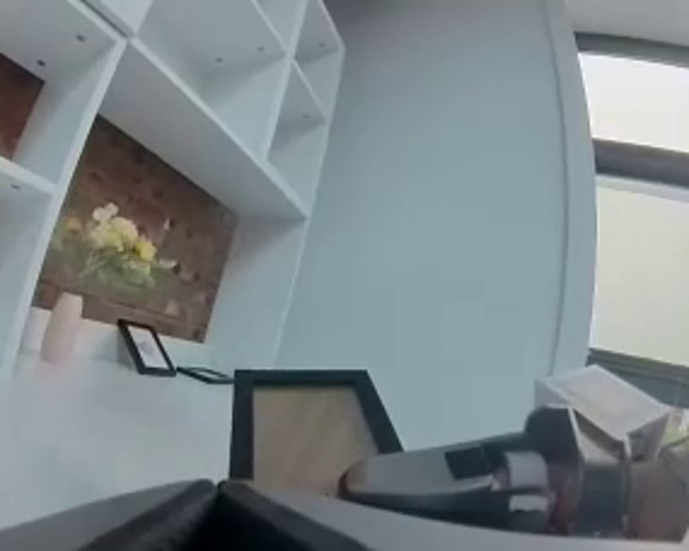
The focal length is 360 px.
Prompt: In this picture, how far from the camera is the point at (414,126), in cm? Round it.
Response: 138cm

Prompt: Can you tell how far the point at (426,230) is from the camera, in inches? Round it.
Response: 50in

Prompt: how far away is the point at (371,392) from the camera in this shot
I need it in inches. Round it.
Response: 11in

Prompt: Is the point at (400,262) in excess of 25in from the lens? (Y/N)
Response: Y

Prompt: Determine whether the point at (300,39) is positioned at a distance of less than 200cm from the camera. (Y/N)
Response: Y

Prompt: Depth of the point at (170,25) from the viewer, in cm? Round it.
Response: 71cm

